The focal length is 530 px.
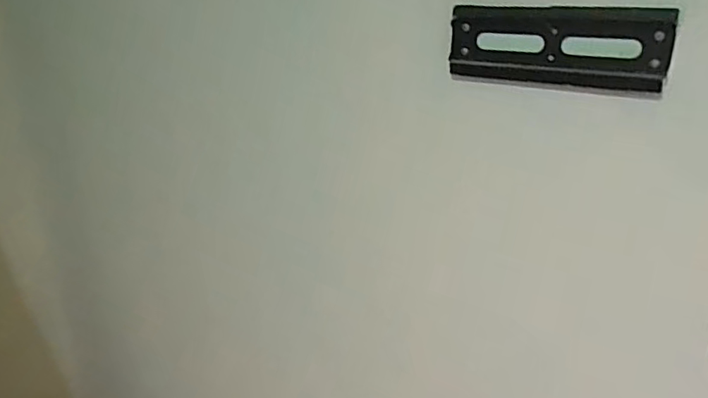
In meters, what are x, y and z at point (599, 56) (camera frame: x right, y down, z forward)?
(0.287, -0.166, 0.619)

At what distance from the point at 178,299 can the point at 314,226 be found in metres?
0.60

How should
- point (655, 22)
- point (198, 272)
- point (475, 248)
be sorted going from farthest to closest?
point (198, 272) > point (475, 248) > point (655, 22)

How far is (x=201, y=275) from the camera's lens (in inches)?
83.38

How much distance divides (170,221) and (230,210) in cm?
24.1

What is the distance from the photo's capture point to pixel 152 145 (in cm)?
163.7

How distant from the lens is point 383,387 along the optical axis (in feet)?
5.33

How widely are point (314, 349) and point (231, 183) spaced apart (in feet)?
2.21

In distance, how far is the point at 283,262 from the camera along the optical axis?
214.1 cm

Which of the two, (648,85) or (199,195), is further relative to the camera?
(199,195)

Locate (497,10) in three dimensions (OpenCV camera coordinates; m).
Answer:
(0.180, -0.237, 0.667)

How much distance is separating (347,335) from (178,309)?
70.8 centimetres

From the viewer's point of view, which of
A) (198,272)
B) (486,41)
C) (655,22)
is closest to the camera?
(655,22)

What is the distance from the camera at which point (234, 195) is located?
2.06 metres

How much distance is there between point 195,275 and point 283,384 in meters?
0.55

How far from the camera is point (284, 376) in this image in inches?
81.25

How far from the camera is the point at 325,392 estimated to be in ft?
5.91

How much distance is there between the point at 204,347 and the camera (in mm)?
2085

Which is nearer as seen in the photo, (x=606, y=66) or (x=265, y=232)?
(x=606, y=66)

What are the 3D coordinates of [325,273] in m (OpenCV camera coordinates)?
(-0.105, 0.276, 1.940)

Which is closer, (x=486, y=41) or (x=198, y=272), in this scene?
(x=486, y=41)

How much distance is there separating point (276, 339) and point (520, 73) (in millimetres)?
1646

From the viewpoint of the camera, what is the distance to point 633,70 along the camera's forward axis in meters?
0.60
